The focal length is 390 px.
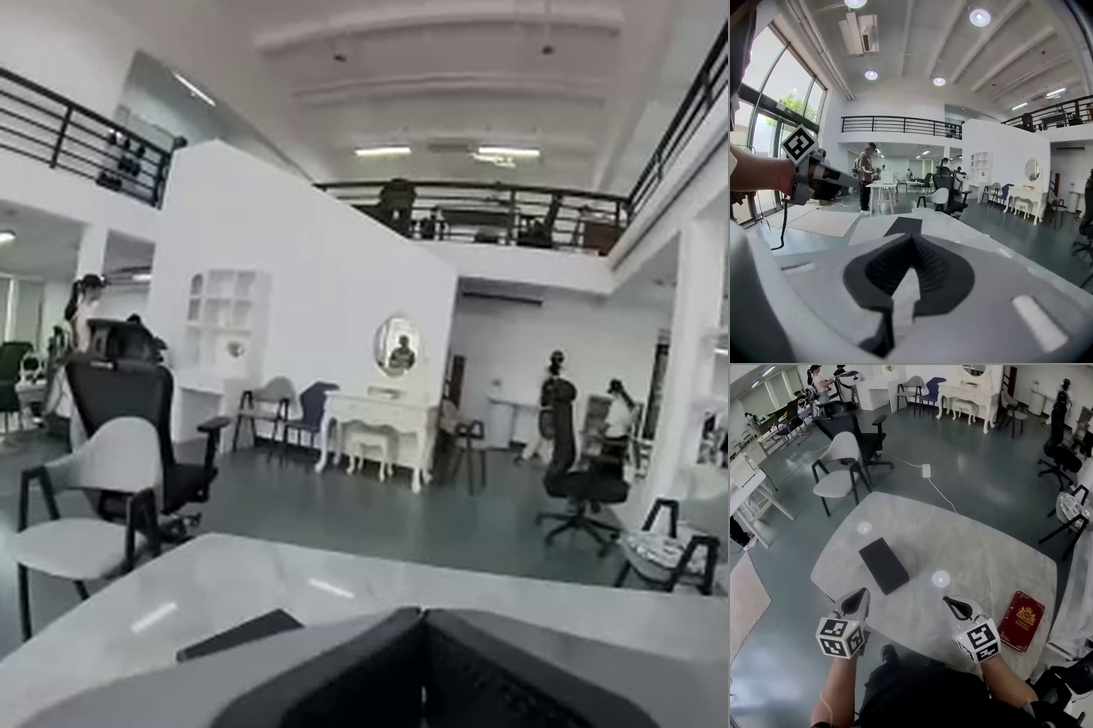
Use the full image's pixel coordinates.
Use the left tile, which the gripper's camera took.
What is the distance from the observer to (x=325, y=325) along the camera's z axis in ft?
13.59

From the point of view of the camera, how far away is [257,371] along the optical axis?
4.32 meters

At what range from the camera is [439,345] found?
3727 millimetres

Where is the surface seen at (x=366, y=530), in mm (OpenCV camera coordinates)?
(-1, 1102, 2466)

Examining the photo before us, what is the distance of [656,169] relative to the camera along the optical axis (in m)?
3.50

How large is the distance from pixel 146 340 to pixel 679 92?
6.11 metres

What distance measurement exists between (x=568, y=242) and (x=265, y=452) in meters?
4.72

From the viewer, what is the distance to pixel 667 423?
2.13 meters

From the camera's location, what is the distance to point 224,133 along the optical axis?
7.02m

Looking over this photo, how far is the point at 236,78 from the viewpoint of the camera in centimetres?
584.9

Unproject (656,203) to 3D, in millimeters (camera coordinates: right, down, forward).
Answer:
(2304, -1391, 2595)

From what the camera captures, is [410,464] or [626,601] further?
[410,464]

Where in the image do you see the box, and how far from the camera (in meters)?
[240, 633], 0.327 meters

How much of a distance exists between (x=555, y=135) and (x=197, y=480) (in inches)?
329.12

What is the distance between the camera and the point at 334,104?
733.3 centimetres

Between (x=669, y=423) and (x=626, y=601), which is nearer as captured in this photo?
(x=626, y=601)

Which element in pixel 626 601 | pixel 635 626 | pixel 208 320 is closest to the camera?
pixel 635 626

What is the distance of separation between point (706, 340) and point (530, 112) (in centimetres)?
619.7
